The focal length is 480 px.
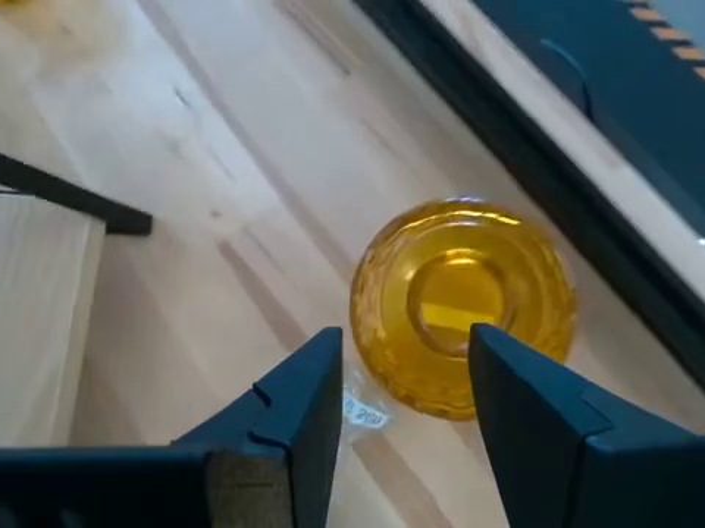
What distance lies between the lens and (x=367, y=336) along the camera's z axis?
5.75 inches

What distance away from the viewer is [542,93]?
224mm

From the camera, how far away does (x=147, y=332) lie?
257 millimetres

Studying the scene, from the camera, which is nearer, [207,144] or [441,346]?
[441,346]

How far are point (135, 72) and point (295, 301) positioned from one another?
16.9 centimetres

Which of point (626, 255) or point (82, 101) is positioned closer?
point (626, 255)

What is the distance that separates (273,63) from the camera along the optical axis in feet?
0.868

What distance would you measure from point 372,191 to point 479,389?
0.162 meters

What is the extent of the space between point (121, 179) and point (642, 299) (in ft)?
0.906

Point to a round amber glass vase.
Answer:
(466,307)

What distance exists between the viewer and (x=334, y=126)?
253 millimetres

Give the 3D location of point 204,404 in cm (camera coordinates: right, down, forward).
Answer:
(-7.6, 7.2, 24.5)

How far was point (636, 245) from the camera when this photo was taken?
8.09 inches

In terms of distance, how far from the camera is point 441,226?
14.3cm

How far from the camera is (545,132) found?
0.217m

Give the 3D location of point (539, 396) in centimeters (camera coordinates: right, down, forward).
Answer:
(2.8, 2.0, 7.0)

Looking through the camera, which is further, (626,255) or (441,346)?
(626,255)
